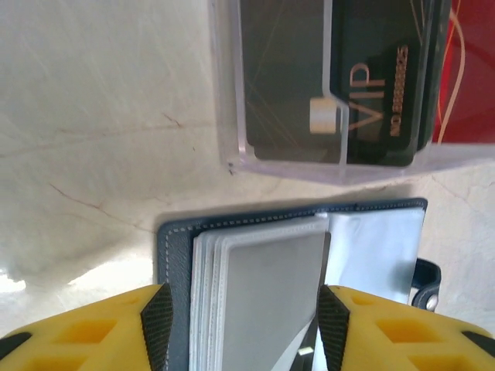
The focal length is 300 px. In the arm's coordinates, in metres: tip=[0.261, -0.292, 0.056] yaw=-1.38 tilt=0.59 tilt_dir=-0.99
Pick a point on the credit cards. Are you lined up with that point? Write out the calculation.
Credit cards: at (371, 77)
Spot straight below the gripper: (207, 264)
Gap right in the image ≈ 0.039 m
Gap up in the image ≈ 0.067 m
Image right, in the arm's axes = (cos(yaw), sin(yaw)) = (cos(-1.38), sin(-1.38)) = (0.190, -0.982)
Image up, in the arm's axes = (-sin(yaw), cos(yaw)) = (0.982, 0.190)
Move = gap right · image right + gap up · image up = 0.039 · (0.190, -0.982) + 0.067 · (0.982, 0.190) = (0.073, -0.026) m
Target = tip + move = (0.261, -0.292) + (0.073, -0.026) = (0.334, -0.318) m
Length of the move = √(0.073² + (-0.026)²) = 0.077 m
Lined up (within 0.02 m)? 0.077 ≥ 0.02, so no
